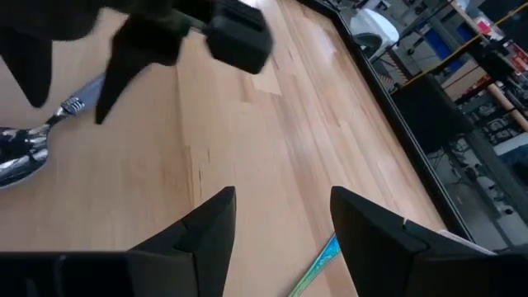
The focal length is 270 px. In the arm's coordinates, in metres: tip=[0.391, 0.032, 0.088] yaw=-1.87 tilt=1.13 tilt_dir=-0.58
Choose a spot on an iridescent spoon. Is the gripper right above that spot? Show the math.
Iridescent spoon: at (22, 141)
Spot straight below the gripper: (199, 261)
Gap right in the picture ~ -0.121 m
Gap up in the picture ~ 0.047 m
Picture right, in the arm's axes = (cos(yaw), sin(yaw)) = (cos(-1.87), sin(-1.87)) = (-0.295, -0.956)
Picture up, in the arm's axes = (-sin(yaw), cos(yaw)) = (0.956, -0.295)
Move = gap right * picture right + gap up * picture up = -0.121 * (-0.295, -0.956) + 0.047 * (0.956, -0.295) = (0.081, 0.102) m
Goal = tip + move = (0.391, 0.032) + (0.081, 0.102) = (0.472, 0.134) m
Distance to move = sqrt(0.081**2 + 0.102**2) = 0.130 m
Lined up (within 0.02 m)? 0.130 >= 0.02, so no
